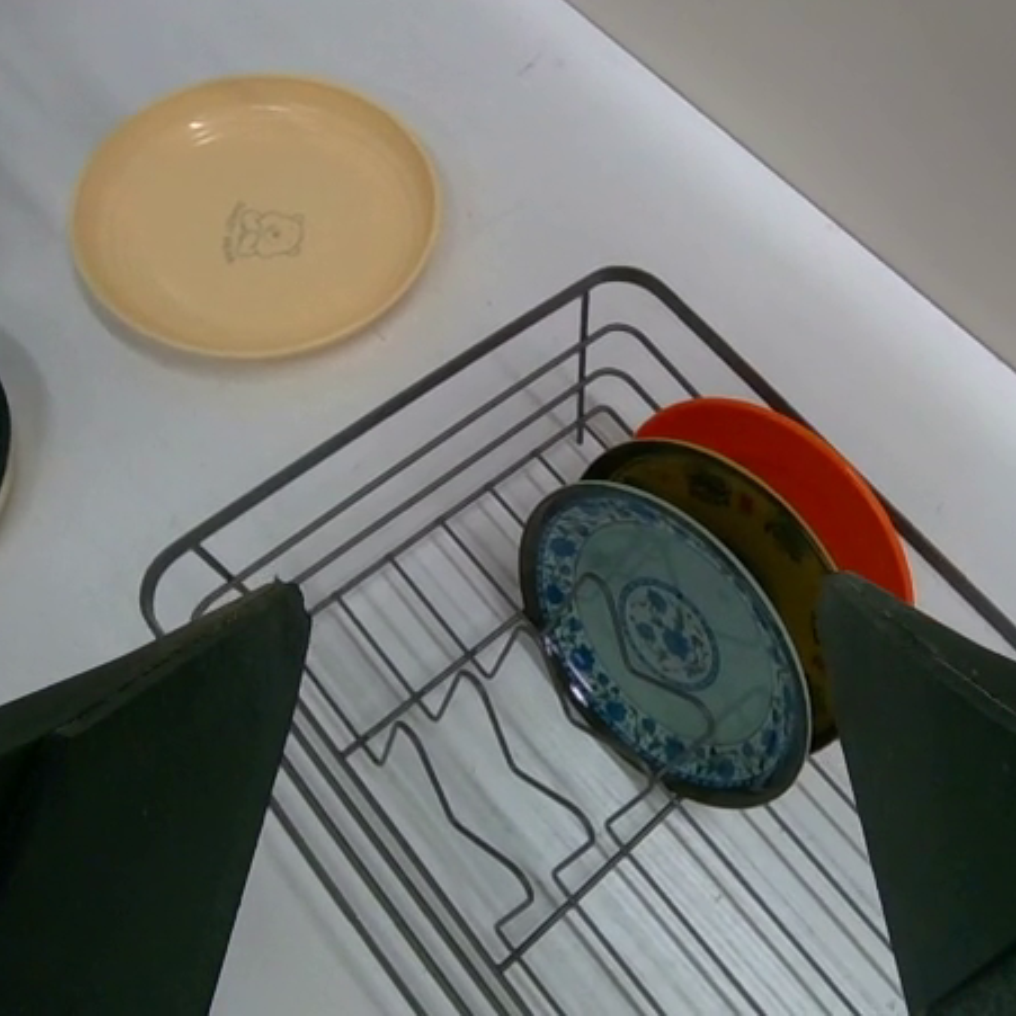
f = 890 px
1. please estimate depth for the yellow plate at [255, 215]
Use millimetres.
516
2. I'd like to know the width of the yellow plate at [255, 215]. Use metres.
0.20
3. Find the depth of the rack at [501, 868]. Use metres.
0.39
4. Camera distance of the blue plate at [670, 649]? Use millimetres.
373
